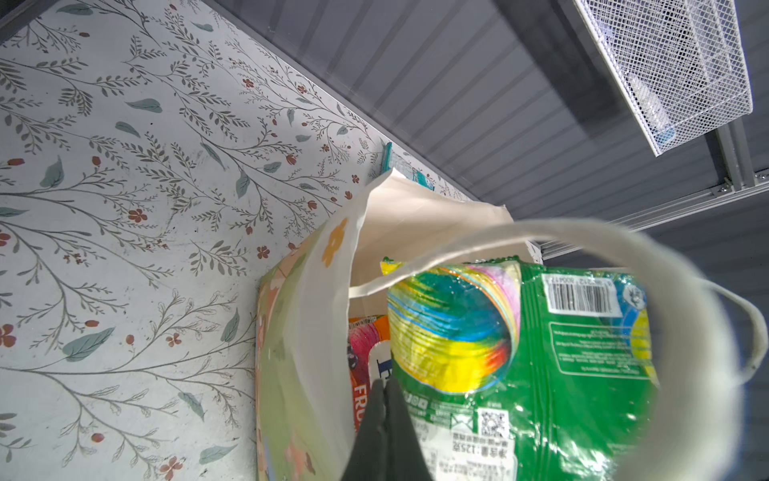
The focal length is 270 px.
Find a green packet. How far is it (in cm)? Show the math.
Pixel: (530, 388)
Opposite edges: (393, 371), (653, 366)
Apparent size = sqrt((653 - 393)^2 + (371 - 366)^2) = 260 px
Actual size ≈ 11.6 cm
Distance from the camera = focal length * actual size / apparent size = 270 * 11.6 / 260 = 12.0 cm
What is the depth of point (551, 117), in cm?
56.3
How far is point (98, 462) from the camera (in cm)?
21.8
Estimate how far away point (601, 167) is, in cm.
65.3
